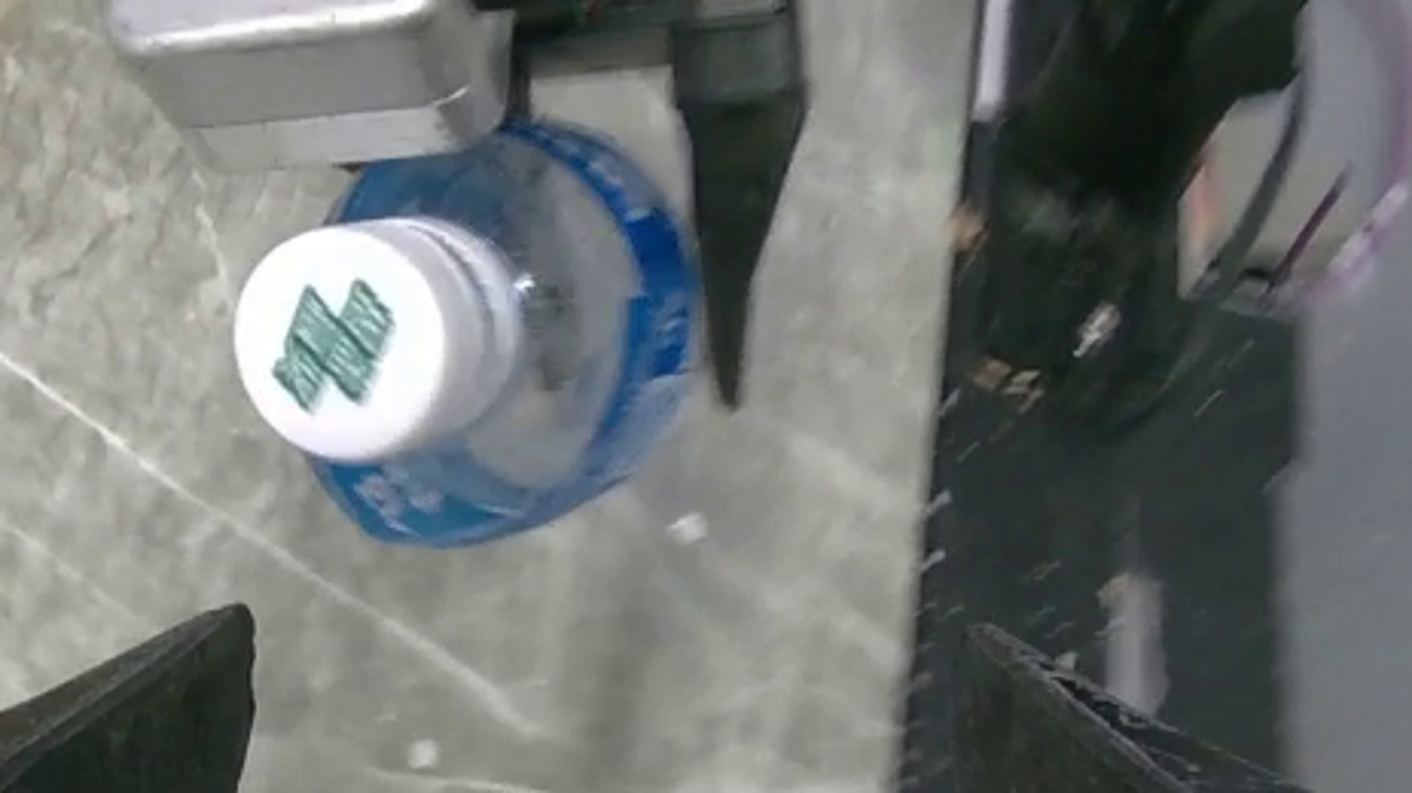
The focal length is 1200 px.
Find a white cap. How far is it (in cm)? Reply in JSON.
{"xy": [370, 340], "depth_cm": 14.6}
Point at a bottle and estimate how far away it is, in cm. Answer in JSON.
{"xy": [474, 349], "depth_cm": 15.1}
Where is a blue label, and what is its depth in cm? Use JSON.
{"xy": [440, 498], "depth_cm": 18.3}
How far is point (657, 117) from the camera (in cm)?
45.1
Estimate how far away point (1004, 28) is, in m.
0.48
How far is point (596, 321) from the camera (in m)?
0.18
